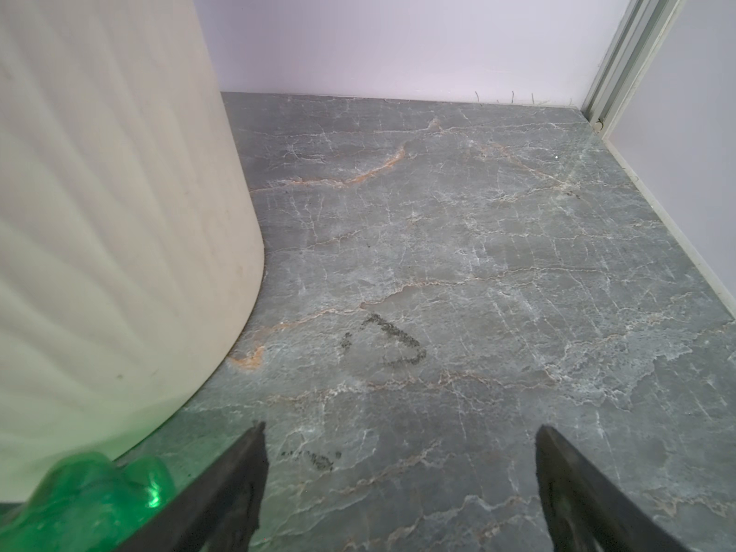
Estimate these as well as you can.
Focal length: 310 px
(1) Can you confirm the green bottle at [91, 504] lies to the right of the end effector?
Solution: no
